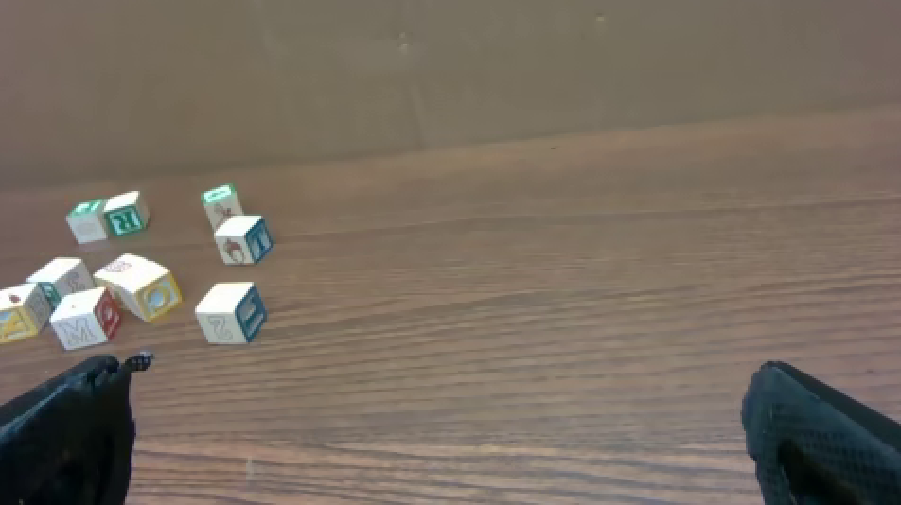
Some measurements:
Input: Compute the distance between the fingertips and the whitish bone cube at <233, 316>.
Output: ~34.4 cm
